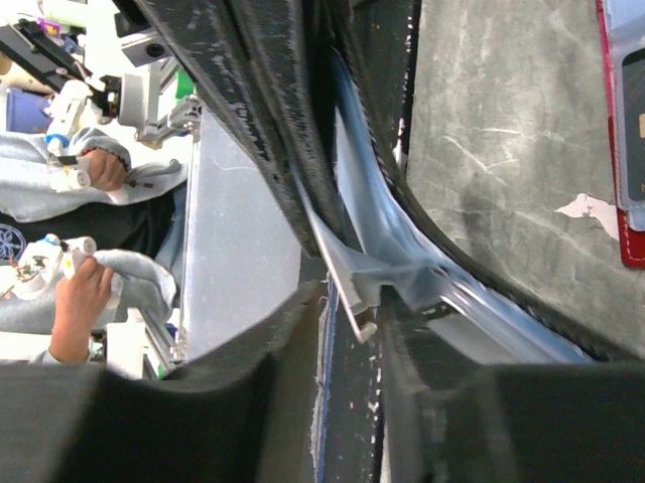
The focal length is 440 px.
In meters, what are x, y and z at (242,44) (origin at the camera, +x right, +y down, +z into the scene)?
(-0.018, -0.045, 0.101)

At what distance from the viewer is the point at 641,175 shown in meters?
0.141

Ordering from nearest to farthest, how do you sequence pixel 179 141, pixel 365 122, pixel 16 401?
pixel 16 401 < pixel 365 122 < pixel 179 141

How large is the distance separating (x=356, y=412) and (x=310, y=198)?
228 millimetres

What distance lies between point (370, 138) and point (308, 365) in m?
0.066

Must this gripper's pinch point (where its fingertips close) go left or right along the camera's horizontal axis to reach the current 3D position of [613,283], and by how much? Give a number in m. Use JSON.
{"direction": "right", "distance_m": 0.102}

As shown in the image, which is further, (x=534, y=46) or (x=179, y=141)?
(x=179, y=141)

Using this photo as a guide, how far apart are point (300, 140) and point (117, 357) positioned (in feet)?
3.189

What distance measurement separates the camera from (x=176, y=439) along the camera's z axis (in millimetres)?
48

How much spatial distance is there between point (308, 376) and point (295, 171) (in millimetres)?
59

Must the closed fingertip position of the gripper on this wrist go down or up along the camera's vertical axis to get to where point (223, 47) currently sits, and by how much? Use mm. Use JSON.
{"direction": "up", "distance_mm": 61}

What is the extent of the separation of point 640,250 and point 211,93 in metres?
0.149

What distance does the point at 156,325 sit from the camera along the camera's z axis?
3.074 ft

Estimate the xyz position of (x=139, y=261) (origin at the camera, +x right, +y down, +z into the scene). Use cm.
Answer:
(-41.8, 4.5, 104.9)

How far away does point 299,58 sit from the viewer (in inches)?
3.96

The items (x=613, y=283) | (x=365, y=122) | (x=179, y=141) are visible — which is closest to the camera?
(x=365, y=122)

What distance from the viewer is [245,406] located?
62 mm

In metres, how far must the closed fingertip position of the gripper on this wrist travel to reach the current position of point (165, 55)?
0.103

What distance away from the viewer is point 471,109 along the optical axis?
22.2 centimetres

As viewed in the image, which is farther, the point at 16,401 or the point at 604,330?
the point at 604,330

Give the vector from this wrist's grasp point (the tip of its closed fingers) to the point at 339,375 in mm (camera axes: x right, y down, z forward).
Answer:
(4, 80, 172)

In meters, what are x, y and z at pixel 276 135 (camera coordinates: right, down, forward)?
(-0.011, -0.026, 0.108)

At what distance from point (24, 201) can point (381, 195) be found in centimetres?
103.8

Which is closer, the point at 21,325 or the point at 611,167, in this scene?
the point at 611,167

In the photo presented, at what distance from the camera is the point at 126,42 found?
15.0cm

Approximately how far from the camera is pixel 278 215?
423mm

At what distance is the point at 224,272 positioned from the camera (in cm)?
56.1
